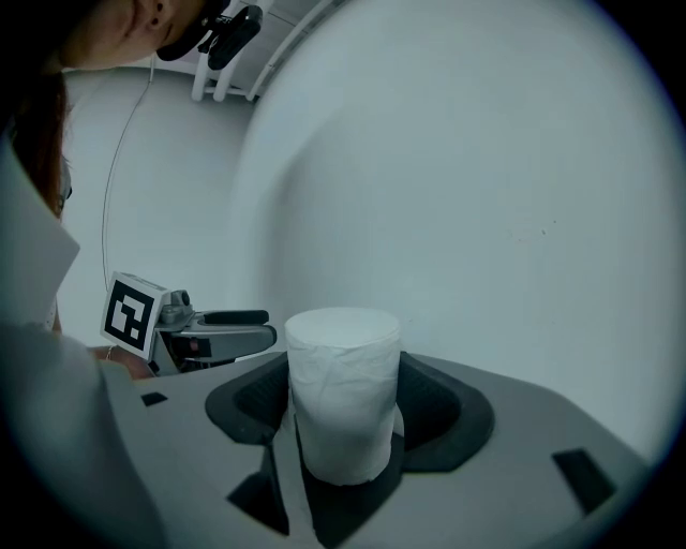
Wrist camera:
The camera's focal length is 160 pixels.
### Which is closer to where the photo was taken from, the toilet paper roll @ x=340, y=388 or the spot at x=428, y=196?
The toilet paper roll @ x=340, y=388

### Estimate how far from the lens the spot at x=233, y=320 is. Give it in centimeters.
21.7 centimeters

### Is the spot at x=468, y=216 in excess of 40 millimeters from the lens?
Yes

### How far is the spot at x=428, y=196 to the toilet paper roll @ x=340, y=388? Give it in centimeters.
12.9 centimeters

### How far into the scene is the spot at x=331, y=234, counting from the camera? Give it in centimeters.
17.2 centimeters

